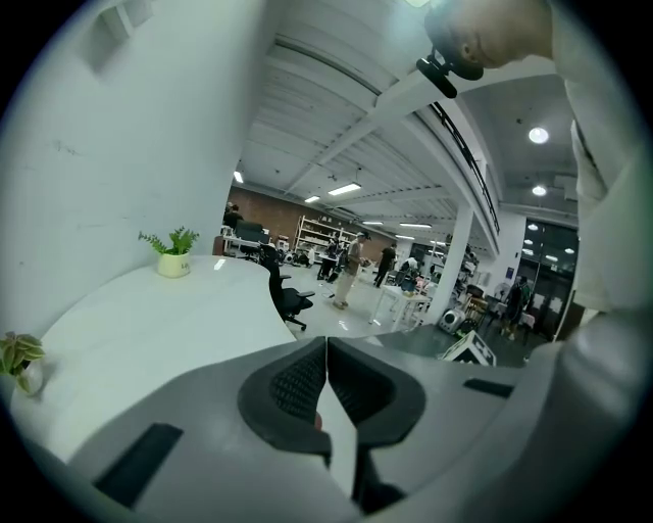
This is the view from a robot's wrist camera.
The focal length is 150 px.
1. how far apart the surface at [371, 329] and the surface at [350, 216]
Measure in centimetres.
about 359.0 cm
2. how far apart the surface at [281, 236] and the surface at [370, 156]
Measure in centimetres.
about 352.9 cm
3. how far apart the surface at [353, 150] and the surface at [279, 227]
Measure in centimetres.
about 329.7 cm
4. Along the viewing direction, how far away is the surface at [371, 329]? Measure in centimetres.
about 249.0 cm
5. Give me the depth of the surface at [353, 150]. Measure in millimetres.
about 2281 mm
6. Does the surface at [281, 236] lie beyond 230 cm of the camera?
yep
